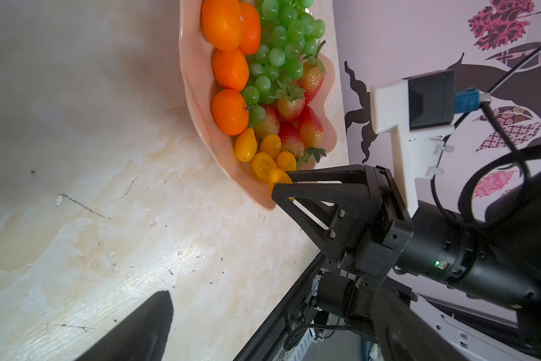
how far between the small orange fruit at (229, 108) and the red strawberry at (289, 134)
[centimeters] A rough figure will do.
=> About 10 centimeters.
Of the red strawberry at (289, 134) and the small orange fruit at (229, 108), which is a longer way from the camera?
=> The farther one is the red strawberry.
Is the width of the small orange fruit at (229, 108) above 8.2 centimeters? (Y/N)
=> N
